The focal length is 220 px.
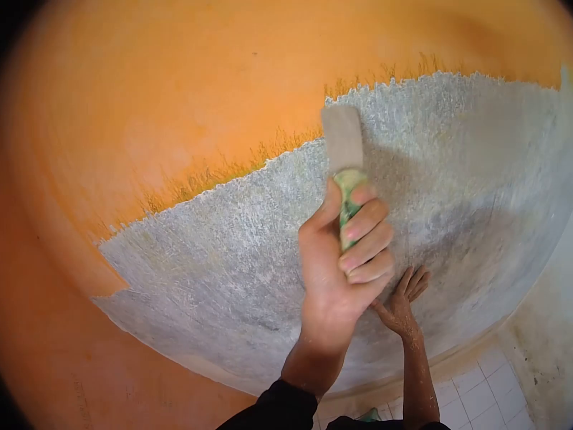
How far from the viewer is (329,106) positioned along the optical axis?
21.9cm

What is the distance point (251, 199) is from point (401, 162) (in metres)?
0.203

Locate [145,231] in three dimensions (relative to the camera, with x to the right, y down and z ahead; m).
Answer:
(-0.219, 0.023, 0.289)

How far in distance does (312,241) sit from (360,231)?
0.041 m

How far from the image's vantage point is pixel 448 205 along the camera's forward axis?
0.301 meters

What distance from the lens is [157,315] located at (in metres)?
0.419

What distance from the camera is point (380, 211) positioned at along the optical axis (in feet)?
0.589

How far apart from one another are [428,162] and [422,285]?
0.979 ft

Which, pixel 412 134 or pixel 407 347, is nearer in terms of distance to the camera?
pixel 412 134

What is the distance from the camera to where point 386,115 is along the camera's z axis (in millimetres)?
225

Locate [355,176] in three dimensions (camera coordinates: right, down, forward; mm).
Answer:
(65, -37, 199)

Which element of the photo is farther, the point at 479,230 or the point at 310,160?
the point at 479,230

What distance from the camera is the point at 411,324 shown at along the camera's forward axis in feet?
1.196

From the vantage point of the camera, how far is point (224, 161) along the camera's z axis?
0.244m

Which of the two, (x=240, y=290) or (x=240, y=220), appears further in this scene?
(x=240, y=290)

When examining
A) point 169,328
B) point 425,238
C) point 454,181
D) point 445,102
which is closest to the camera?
point 445,102

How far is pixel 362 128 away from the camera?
234mm

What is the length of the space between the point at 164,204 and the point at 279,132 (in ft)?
0.585

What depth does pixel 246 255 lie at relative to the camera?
32.9cm

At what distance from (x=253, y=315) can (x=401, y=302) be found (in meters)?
0.315

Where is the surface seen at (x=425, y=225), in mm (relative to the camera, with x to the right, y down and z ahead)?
(235, 16, 321)

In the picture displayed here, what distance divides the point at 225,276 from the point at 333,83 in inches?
12.72

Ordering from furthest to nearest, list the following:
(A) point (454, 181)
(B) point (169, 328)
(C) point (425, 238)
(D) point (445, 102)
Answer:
(B) point (169, 328), (C) point (425, 238), (A) point (454, 181), (D) point (445, 102)
